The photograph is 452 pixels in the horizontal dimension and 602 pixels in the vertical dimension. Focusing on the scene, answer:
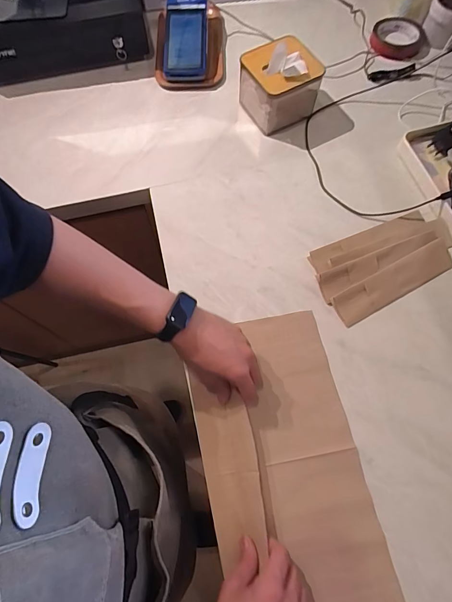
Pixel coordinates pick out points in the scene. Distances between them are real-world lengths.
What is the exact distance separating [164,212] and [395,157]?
0.417m

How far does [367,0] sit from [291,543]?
104.4cm

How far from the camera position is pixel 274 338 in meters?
0.524

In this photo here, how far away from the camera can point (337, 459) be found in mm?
461

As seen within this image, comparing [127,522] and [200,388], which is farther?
[200,388]

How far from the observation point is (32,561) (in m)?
0.191

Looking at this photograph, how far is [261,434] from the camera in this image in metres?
0.473

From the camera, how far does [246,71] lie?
625 millimetres

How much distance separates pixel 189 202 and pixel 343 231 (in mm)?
260

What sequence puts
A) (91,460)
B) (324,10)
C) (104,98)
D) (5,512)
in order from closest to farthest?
(5,512) → (91,460) → (104,98) → (324,10)

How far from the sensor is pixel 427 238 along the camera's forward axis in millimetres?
567

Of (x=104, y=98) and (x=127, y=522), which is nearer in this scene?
(x=127, y=522)

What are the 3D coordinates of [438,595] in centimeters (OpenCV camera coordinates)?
(24.6, 34.5, 41.5)

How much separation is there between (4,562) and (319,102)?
77.8cm

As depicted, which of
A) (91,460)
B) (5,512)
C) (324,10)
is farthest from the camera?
(324,10)

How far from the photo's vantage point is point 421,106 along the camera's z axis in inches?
26.45

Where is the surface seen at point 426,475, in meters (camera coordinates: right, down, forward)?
(0.256, 0.225, 0.461)

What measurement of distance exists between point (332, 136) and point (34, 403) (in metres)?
0.660

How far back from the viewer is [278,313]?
0.538 metres

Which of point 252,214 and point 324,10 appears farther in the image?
point 324,10

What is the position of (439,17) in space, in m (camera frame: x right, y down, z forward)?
(0.407, -0.543, 0.712)

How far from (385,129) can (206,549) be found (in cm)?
126.3

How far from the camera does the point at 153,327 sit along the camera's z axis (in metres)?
0.389
